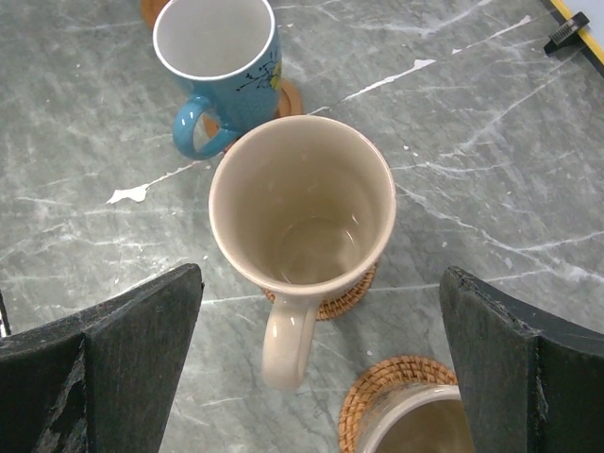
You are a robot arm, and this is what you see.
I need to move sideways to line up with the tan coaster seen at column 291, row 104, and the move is 3.6cm to the left.
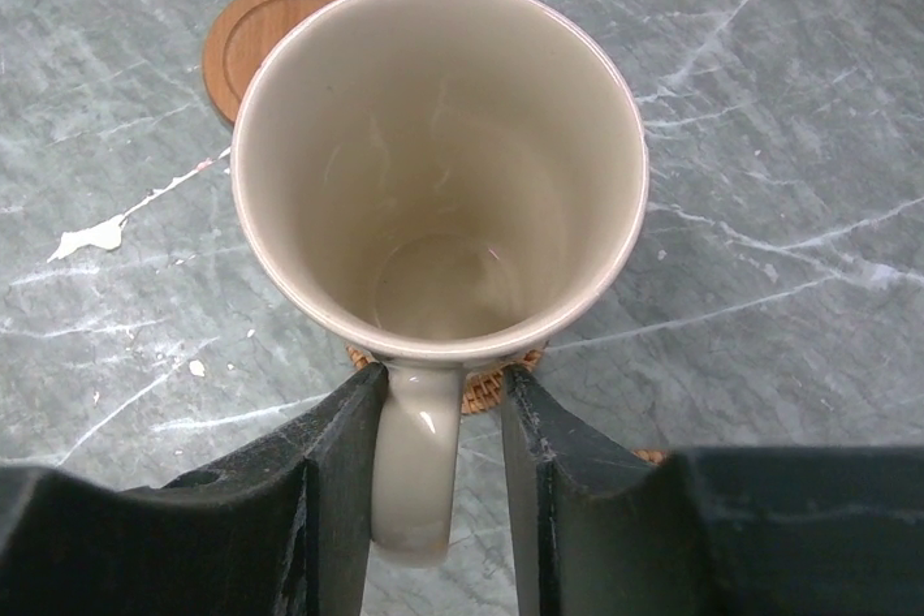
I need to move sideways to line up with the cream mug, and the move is 0.3cm to the left.
